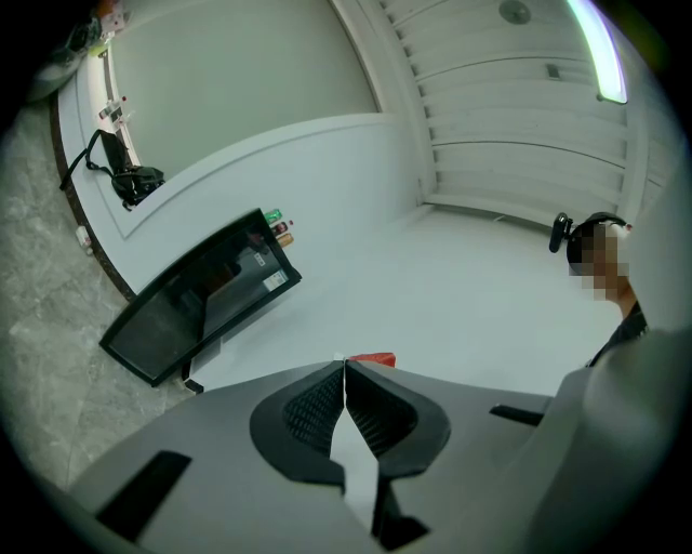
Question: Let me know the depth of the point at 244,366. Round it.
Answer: About 82 cm

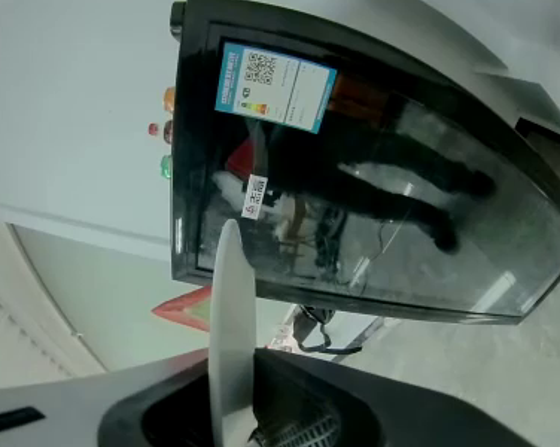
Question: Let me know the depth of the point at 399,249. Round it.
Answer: About 34 cm

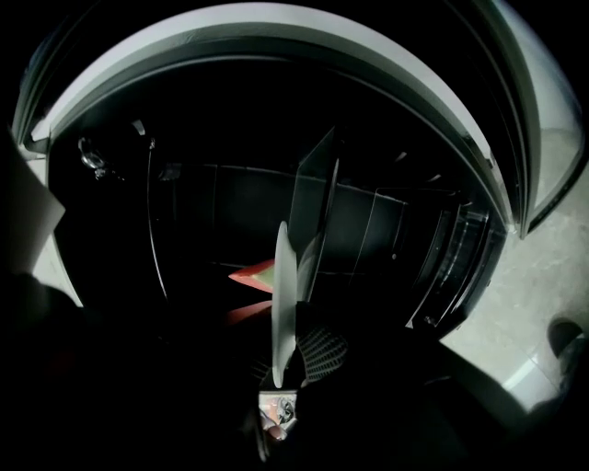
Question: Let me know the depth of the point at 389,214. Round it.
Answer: About 39 cm

